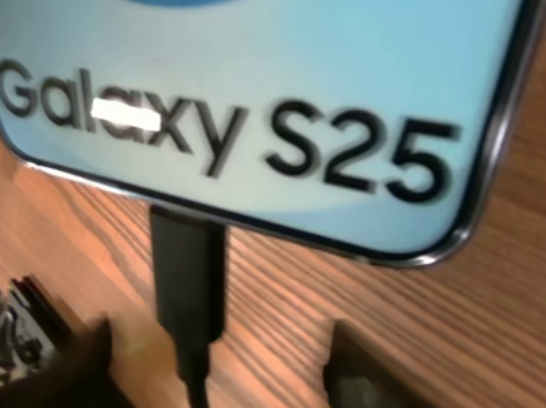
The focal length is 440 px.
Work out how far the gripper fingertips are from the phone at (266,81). 6.6 centimetres
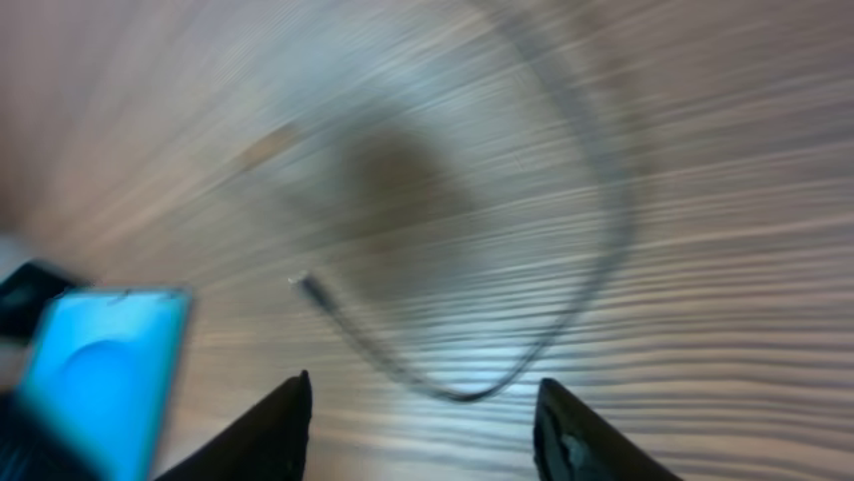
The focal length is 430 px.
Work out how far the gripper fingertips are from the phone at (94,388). 14.7 centimetres
